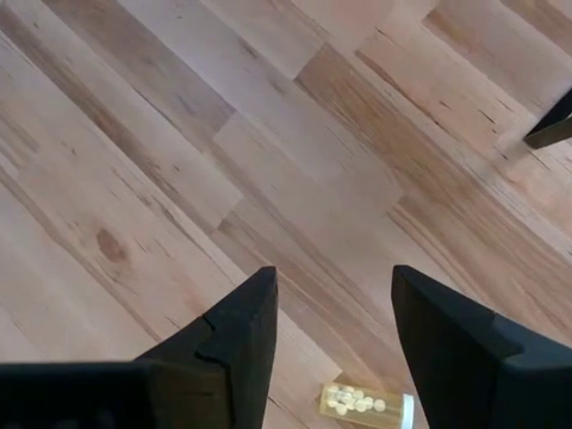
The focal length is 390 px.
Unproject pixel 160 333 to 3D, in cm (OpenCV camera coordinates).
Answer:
(-10.0, 9.5, 31.3)

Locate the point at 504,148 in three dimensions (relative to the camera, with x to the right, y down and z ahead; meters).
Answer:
(0.151, -0.046, 0.259)

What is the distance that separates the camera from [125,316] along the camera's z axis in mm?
319

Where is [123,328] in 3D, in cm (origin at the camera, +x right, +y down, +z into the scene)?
(-13.2, 9.3, 32.0)

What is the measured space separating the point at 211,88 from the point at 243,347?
270 mm

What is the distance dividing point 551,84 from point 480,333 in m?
0.262

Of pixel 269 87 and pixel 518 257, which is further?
pixel 269 87

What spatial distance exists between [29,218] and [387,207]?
0.301 m

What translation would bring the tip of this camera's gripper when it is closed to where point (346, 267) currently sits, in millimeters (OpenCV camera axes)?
(29, 20, 173)

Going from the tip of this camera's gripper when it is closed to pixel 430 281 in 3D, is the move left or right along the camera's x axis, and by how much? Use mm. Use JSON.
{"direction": "right", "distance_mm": 19}

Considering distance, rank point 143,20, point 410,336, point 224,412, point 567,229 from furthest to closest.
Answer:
1. point 143,20
2. point 567,229
3. point 410,336
4. point 224,412

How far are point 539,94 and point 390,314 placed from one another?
184mm

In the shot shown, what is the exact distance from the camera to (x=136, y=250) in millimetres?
317

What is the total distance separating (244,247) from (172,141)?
0.103 meters

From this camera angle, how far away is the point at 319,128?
0.285 metres

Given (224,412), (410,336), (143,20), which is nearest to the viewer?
(224,412)

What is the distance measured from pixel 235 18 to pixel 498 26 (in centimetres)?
19.1

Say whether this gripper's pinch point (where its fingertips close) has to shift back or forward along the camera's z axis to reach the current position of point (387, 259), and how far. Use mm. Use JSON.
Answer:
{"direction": "forward", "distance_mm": 167}

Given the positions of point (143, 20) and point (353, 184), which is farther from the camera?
point (143, 20)

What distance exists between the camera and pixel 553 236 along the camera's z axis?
0.832 ft

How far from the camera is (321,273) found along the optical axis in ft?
0.937

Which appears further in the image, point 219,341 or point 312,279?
point 312,279

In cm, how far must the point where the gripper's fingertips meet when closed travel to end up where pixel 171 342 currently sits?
5.5

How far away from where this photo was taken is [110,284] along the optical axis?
1.058ft

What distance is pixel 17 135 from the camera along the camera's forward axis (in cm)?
34.3

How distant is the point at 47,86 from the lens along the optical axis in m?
0.336

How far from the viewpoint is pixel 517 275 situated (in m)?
0.258
